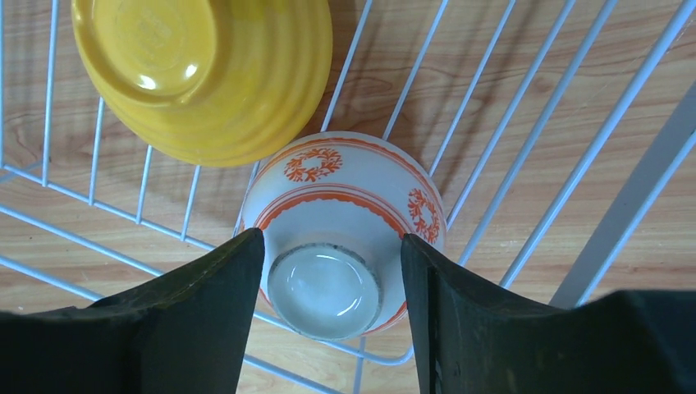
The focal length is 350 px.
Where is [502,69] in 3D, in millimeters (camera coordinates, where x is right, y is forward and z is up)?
(84, 187, 67)

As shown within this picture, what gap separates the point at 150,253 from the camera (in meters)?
0.249

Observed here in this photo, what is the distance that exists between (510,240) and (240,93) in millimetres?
176

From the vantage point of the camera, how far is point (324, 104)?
0.202 meters

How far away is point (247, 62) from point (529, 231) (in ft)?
0.602

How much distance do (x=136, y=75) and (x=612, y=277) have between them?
0.277 metres

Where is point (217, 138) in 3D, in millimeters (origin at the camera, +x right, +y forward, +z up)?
(-57, 160, 26)

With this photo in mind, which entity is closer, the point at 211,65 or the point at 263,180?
the point at 211,65

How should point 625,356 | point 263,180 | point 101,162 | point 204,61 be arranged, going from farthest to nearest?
point 101,162 > point 263,180 > point 204,61 > point 625,356

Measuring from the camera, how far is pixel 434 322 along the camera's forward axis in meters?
0.093

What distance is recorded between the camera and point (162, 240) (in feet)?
0.802

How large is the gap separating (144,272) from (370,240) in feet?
0.642

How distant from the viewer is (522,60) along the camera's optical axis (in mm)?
184

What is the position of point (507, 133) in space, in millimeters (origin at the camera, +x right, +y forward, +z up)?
(91, 197, 34)

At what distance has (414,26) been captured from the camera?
0.608ft

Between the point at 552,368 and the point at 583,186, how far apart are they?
192 mm

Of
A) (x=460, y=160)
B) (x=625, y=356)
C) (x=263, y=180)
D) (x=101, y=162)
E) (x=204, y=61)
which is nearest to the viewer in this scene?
(x=625, y=356)

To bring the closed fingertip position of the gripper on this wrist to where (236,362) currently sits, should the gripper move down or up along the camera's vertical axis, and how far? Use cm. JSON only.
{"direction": "down", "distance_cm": 3.8}

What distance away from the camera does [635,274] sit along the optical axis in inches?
8.39

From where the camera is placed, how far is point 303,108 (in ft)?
0.556

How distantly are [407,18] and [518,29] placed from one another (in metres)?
0.057

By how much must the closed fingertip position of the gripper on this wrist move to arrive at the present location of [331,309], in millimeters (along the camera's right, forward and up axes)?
(1, -4, -29)

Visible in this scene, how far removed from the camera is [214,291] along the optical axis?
0.317 ft

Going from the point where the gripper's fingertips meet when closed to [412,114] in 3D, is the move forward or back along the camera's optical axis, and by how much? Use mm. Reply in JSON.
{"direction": "forward", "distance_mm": 50}

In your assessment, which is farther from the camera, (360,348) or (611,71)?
(360,348)

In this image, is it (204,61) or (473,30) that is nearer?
(204,61)

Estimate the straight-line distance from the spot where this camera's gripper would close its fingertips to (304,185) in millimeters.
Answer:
25
